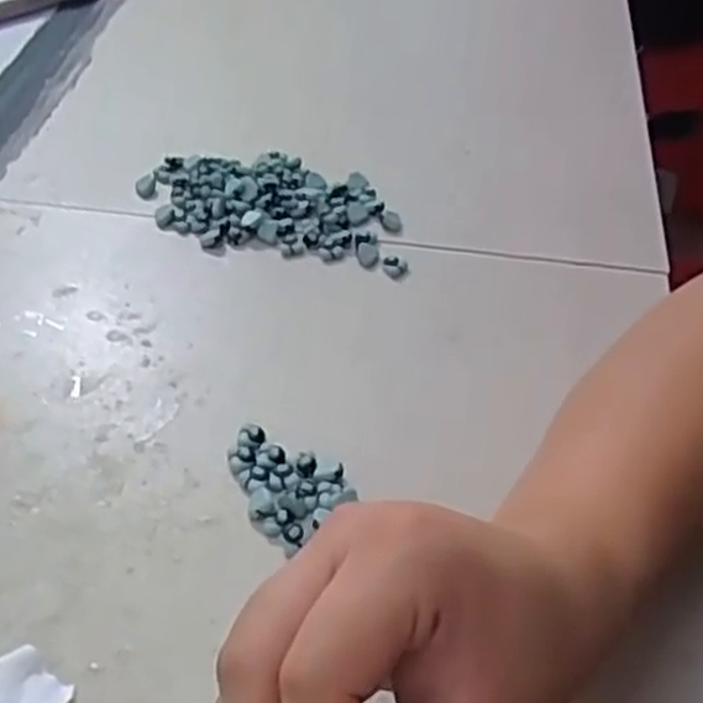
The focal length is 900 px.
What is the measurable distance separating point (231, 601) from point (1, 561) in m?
0.092

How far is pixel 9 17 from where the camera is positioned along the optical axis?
0.667m

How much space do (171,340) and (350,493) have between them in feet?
0.414

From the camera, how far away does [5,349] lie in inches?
16.70

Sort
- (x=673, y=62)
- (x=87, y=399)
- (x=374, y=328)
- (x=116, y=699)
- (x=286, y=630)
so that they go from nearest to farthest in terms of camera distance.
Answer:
1. (x=286, y=630)
2. (x=116, y=699)
3. (x=87, y=399)
4. (x=374, y=328)
5. (x=673, y=62)

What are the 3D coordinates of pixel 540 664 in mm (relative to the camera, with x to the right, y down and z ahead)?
(45, 75, 222)

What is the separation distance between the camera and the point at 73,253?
47.7cm

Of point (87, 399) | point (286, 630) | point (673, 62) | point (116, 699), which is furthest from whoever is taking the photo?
point (673, 62)

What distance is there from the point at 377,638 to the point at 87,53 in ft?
1.846

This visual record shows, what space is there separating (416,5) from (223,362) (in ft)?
2.210

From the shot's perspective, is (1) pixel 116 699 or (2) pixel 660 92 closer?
(1) pixel 116 699

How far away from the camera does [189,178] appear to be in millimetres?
520

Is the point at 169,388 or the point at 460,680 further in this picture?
the point at 169,388

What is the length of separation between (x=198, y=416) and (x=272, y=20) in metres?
0.558

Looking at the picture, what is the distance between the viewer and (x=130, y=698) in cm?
30.3

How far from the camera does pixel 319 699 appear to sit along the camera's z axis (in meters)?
0.190

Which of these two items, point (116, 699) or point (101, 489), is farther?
point (101, 489)

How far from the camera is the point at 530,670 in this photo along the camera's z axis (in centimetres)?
21.9

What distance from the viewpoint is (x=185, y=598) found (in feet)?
1.094

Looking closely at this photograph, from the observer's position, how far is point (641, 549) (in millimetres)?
260

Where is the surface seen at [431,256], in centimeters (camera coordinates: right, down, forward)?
(4.2, -5.0, 48.6)

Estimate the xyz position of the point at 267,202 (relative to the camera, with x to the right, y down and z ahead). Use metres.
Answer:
(-0.047, -0.082, 0.499)

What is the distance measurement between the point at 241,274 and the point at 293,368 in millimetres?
72
